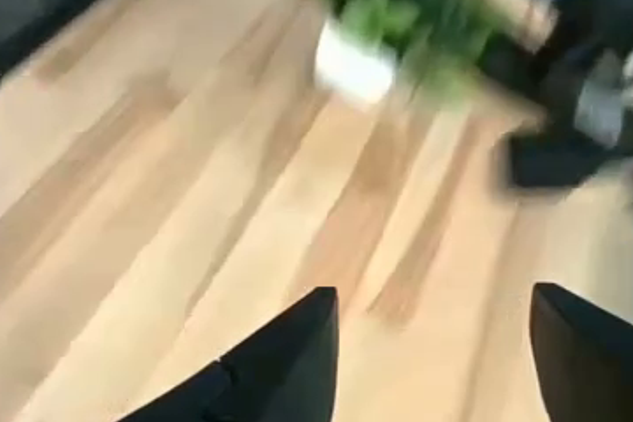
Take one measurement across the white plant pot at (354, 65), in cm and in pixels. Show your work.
True span ≈ 6.6 cm
Edges: (316, 47), (391, 86)
Span in the image = sqrt((391 - 316)^2 + (86 - 47)^2) = 85 px
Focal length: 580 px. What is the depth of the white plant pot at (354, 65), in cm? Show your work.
Distance from the camera = focal length * true span / span in the image = 580 * 6.6 / 85 = 45.0 cm
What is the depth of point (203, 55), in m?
0.452
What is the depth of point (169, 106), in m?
0.418
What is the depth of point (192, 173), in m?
0.398
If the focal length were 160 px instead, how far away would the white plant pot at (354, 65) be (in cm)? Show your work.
Distance from the camera = focal length * true span / span in the image = 160 * 6.6 / 85 = 12.4 cm
